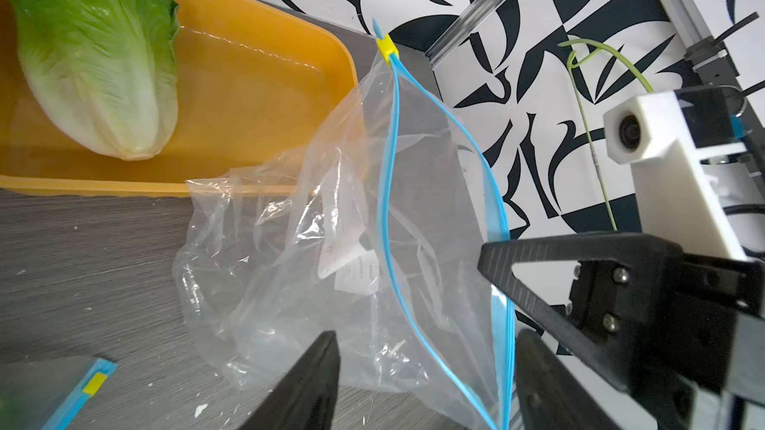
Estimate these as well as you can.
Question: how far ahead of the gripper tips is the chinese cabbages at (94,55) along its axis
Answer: 8 inches

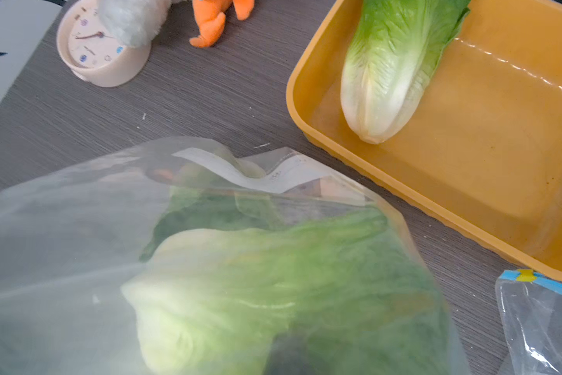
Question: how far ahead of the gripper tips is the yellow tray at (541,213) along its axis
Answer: 8 inches

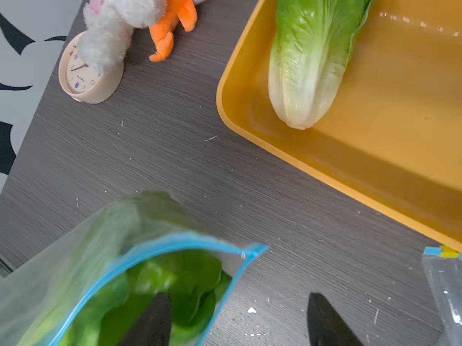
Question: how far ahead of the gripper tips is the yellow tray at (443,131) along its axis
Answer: 9 inches

